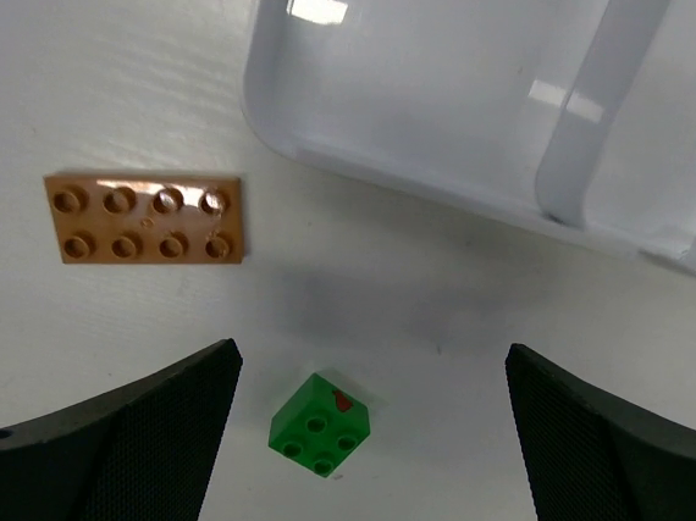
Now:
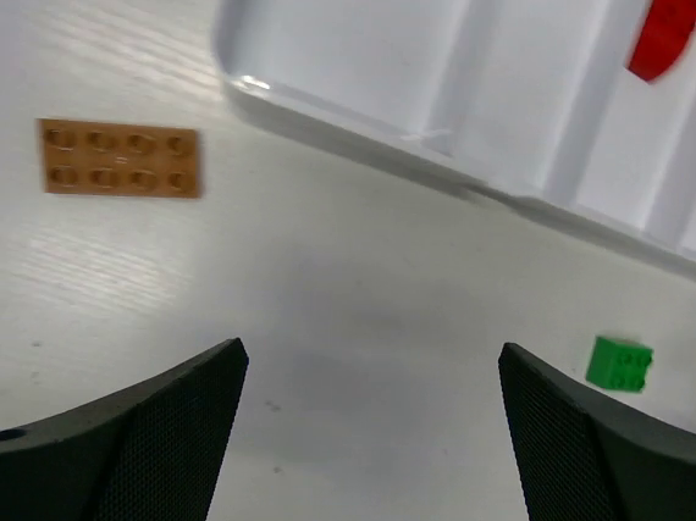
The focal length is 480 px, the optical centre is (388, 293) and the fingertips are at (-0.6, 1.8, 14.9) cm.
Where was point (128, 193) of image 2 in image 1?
[159, 261]
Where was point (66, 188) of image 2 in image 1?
[85, 260]
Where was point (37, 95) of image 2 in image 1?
[43, 146]
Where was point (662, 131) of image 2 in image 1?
out of view
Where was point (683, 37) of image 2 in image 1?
out of view
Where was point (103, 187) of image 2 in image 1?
[128, 257]
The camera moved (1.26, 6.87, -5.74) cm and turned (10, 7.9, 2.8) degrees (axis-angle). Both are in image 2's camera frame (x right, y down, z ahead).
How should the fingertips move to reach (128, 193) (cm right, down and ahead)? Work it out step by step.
Same point in image 1: (159, 261)
Lens distortion: small
Without the rotation = (159, 261) rotated by (-10, -7.9, -2.8) degrees = (70, 360)
Disparity in y = 360 - 193 = 167 px
Pixels from centre = 360 - 293 = 67 px
Depth = (focal length * move down - pixels from centre * move ahead) / disparity = (480 * 6.87 - 67 * (-5.74)) / 167 = (3297.6 - (-384.58)) / 167 = 3682.18 / 167 = 22.0 cm
Right of the camera ~ -12.1 cm
Down from the camera ~ -4.6 cm
From the fingertips = (right, down, depth) - fingertips = (-12.1, -4.6, 22.0) - (-0.6, 1.8, 14.9) = (-11.5, -6.4, 7.1) cm
Between the fingers? no
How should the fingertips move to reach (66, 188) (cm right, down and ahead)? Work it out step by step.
Same point in image 1: (85, 260)
Lens distortion: small
Without the rotation = (85, 260) rotated by (-10, -7.9, -2.8) degrees = (-19, 363)
Disparity in y = 363 - 188 = 175 px
Pixels from centre = 363 - 293 = 70 px
Depth = (focal length * move down - pixels from centre * move ahead) / disparity = (480 * 6.87 - 70 * (-5.74)) / 175 = (3297.6 - (-401.8)) / 175 = 3699.4 / 175 = 21.1 cm
Right of the camera ~ -14.4 cm
Down from the camera ~ -4.7 cm
From the fingertips = (right, down, depth) - fingertips = (-14.4, -4.7, 21.1) - (-0.6, 1.8, 14.9) = (-13.8, -6.5, 6.2) cm
Between the fingers? no
